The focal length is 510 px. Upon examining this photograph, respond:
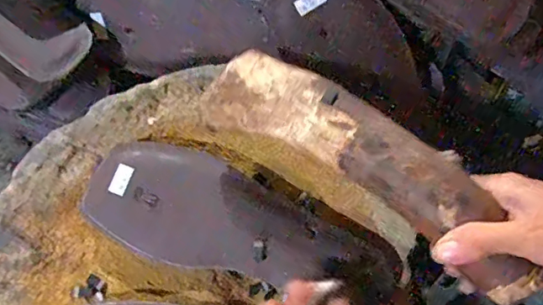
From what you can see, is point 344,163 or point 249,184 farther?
point 249,184

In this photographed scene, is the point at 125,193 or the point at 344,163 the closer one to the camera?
the point at 344,163

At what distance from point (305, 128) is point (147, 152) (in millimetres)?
144

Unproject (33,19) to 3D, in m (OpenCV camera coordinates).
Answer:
(-0.206, -0.115, 0.458)

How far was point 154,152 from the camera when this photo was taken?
42.7 cm

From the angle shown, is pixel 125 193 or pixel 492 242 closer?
pixel 492 242

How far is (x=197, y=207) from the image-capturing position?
0.42 meters

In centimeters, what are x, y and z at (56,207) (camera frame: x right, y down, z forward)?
(-17.9, 4.6, 43.4)

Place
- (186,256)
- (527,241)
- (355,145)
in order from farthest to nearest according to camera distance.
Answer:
(186,256), (355,145), (527,241)

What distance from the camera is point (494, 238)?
31.1 cm

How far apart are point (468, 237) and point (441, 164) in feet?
0.17

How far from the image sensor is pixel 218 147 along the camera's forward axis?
447 millimetres

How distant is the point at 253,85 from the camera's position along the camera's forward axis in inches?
14.45

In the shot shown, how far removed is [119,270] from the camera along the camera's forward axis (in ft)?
1.42

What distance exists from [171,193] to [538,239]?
0.28 meters

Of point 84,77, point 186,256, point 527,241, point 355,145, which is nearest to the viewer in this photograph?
point 527,241

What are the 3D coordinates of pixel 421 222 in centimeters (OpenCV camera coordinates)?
(10.4, 4.8, 34.1)

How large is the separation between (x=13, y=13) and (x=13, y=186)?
150 millimetres

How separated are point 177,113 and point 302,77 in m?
0.13

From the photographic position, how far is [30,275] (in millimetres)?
424

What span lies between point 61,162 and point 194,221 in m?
0.12

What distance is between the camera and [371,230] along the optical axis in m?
0.43

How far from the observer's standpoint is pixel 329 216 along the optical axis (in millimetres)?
431
